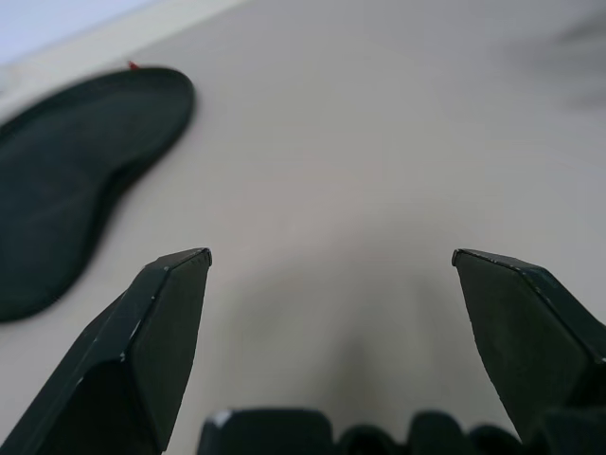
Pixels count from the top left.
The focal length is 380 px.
Measured from the camera, pixel x=142, y=274 is 7.4 cm away.
Measured from the camera, pixel x=531, y=332 is 7.0 cm away.
Measured from the camera, pixel x=182, y=385 is 7.7 cm away.
Measured from the camera, pixel x=559, y=359 is 6.3 cm away.
Measured from the camera, pixel x=92, y=326 is 6.3 cm away.
Measured from the camera, pixel x=548, y=281 is 7.2 cm away.
As far as I can tell, pixel x=99, y=211 is 22.8 cm from the camera.
